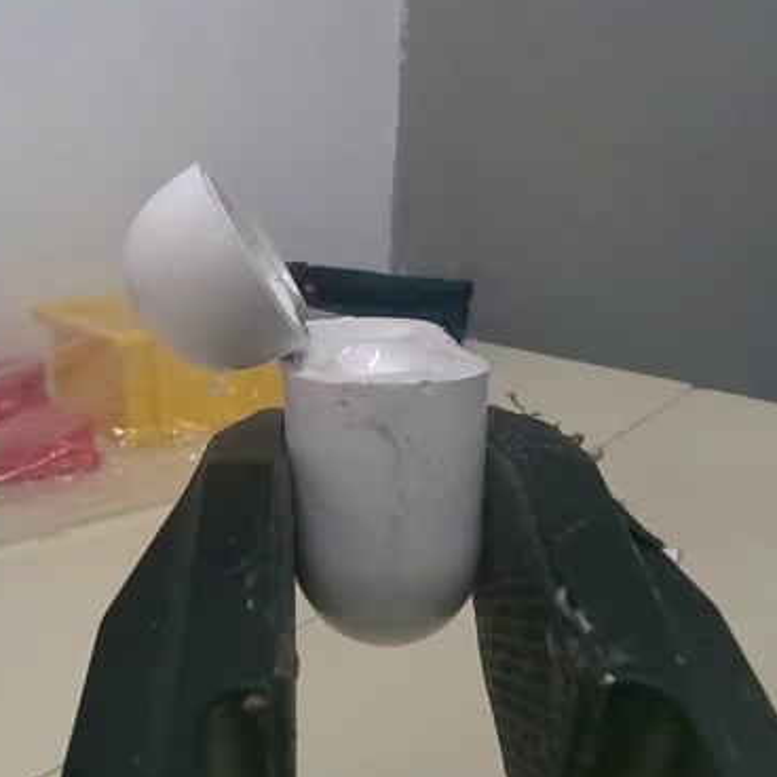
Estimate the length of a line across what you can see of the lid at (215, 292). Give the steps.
True span ≈ 2.0 cm
Endpoints: (149, 199), (265, 363)
Apparent span = sqrt((265 - 149)^2 + (363 - 199)^2) = 201 px
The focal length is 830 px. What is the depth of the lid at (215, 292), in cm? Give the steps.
Distance = focal length * true span / apparent span = 830 * 2.0 / 201 = 8.3 cm
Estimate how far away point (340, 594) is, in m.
0.079
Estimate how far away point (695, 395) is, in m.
0.701
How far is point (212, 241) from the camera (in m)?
0.077
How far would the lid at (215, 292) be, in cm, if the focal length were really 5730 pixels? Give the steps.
Distance = focal length * true span / apparent span = 5730 * 2.0 / 201 = 57.0 cm
